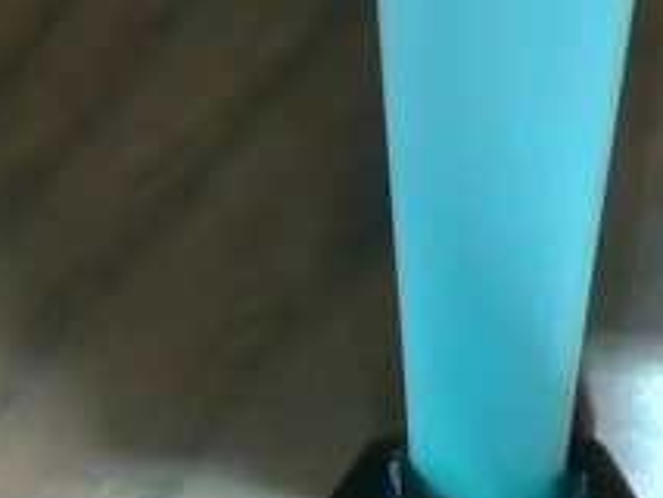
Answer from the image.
Estimate the true distance between the spot at (549, 406) and the spot at (14, 29).
0.056 m
Let me know the depth of the spot at (627, 141).
0.084 m
distance camera the spot at (652, 275)
0.088 m
The spot at (549, 406) is how far from the camera?
0.087 m
